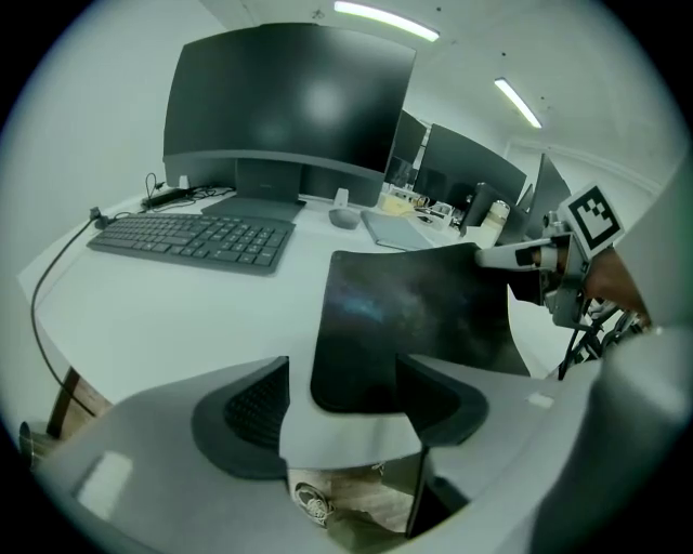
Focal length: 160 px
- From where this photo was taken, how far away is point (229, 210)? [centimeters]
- The depth is 28.6cm.
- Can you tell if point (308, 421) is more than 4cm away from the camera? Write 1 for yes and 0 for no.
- 1
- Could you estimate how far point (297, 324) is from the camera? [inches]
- I'd estimate 5.3in.
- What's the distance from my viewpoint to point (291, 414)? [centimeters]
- Depth: 7.8cm.
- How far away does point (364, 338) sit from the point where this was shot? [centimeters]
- 13.5cm or so.
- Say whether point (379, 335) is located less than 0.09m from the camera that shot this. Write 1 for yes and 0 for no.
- 0
